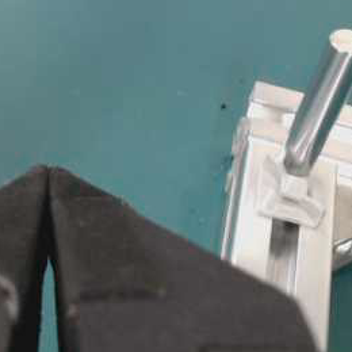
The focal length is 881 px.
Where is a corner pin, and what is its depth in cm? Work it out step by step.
Location: (328, 100)
Endpoints: (305, 93), (340, 111)
Span in the image = √((340 - 305)² + (111 - 93)²) = 39 px
Physical span ≈ 1.1 cm
Depth = focal length · physical span / span in the image = 881 · 1.1 / 39 = 24.8 cm
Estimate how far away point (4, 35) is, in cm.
35.1
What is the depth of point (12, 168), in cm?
30.4
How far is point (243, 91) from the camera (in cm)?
34.6
